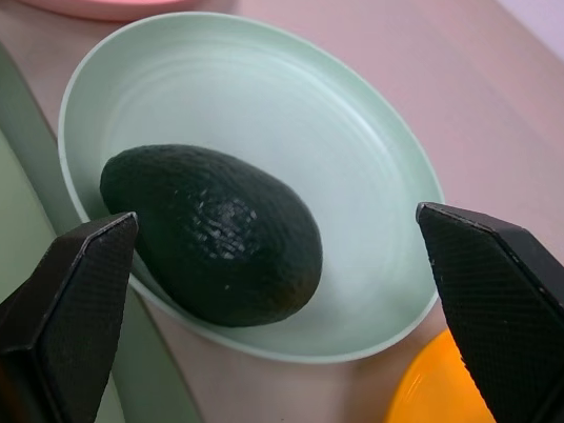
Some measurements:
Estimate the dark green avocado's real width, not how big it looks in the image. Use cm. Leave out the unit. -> 5.6
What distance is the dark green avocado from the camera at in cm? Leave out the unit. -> 12.8
